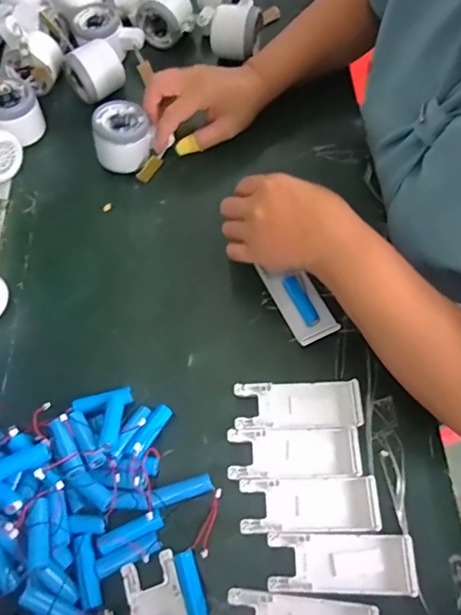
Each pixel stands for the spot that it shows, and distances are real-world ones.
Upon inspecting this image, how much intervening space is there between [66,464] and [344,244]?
0.886ft

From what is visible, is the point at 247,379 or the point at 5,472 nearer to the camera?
the point at 5,472

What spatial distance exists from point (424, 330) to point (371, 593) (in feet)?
0.632

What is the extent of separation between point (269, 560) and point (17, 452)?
21.2cm

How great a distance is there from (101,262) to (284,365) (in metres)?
0.217

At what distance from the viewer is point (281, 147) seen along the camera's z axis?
1.861 ft

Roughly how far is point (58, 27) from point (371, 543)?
26.76 inches

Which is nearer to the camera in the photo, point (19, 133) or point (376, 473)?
point (376, 473)

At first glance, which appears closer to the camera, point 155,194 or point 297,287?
point 297,287

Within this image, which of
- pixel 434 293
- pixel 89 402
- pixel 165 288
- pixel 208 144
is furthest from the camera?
pixel 208 144

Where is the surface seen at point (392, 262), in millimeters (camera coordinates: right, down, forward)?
(120, -34, 360)

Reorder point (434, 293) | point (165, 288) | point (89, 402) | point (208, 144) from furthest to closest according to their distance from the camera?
point (208, 144), point (165, 288), point (89, 402), point (434, 293)

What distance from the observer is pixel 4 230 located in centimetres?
52.1

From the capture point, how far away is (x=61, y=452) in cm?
37.8

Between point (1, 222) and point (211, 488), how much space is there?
1.185ft

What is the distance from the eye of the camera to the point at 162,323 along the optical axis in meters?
0.458

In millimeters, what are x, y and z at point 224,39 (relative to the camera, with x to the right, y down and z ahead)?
(-7, -327, 593)

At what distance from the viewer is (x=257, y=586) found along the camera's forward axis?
35.3cm

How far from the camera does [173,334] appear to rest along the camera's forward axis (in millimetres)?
455

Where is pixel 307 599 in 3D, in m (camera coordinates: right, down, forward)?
(0.055, 0.211, 0.351)

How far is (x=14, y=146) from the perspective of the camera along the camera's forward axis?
1.759 feet

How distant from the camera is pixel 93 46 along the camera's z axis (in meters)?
0.566

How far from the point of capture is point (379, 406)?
1.353ft
